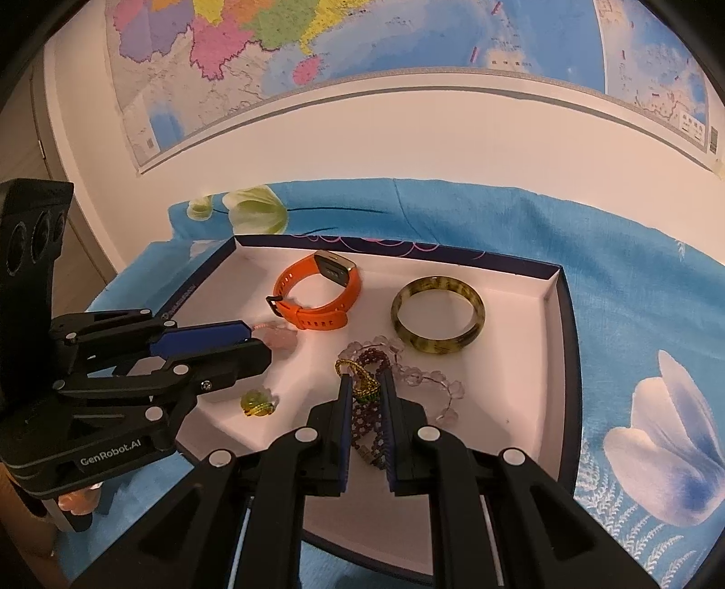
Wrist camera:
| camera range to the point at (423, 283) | 0.195 meters |
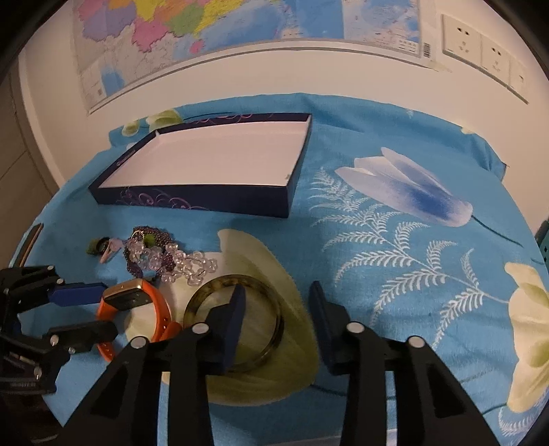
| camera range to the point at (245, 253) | 0.152 meters |
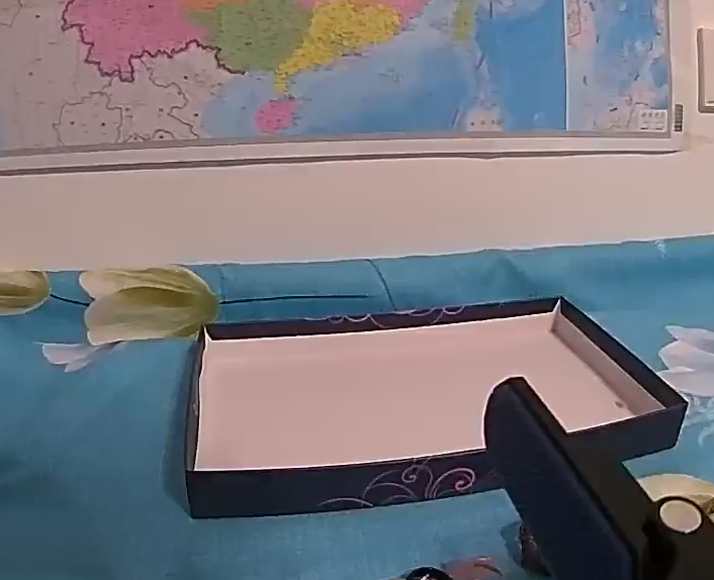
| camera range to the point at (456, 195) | 0.569 meters |
